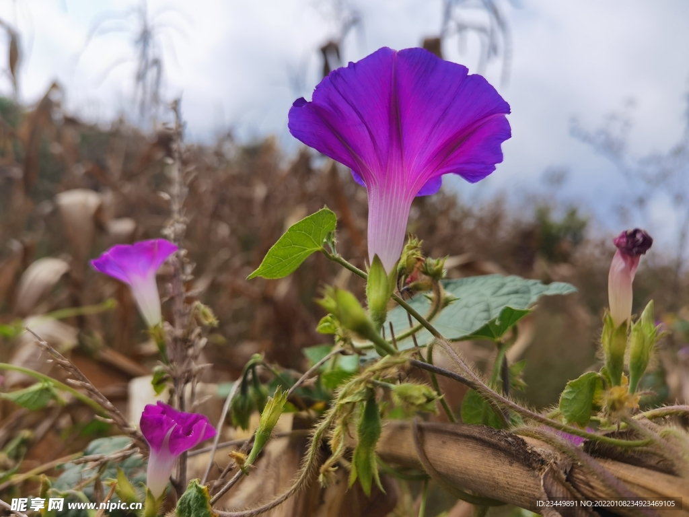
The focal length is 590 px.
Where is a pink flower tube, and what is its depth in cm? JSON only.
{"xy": [404, 133], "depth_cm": 16.0}
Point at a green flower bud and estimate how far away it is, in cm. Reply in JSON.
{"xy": [641, 345], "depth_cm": 15.3}
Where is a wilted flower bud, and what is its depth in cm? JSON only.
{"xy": [626, 272], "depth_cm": 15.8}
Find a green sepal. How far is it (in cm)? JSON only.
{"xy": [367, 447], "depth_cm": 15.0}
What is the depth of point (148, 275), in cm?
23.1
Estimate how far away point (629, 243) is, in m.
0.157
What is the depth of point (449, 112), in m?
0.157
